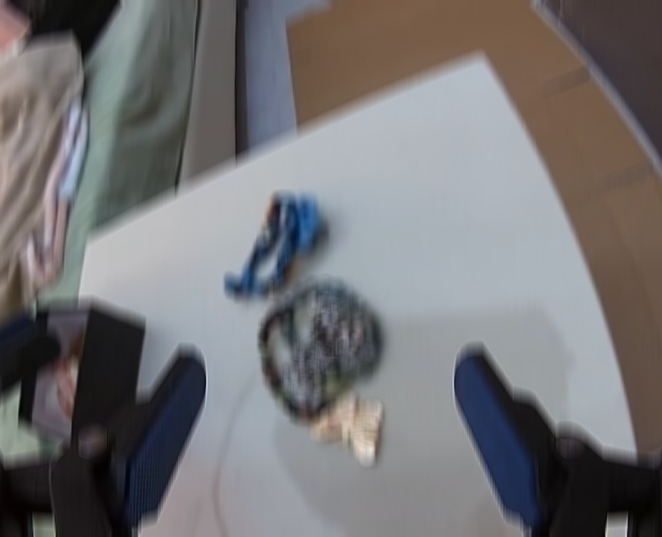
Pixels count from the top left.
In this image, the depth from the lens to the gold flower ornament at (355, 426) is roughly 222 mm.
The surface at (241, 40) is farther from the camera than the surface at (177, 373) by 1193 mm.
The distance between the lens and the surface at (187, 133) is 724 mm.
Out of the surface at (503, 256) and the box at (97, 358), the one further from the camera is the box at (97, 358).
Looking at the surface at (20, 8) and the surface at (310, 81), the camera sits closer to the surface at (310, 81).
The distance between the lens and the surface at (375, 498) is 202 mm.
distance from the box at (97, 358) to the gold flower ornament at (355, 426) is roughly 200 mm
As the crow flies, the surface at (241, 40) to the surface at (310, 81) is 480 mm.
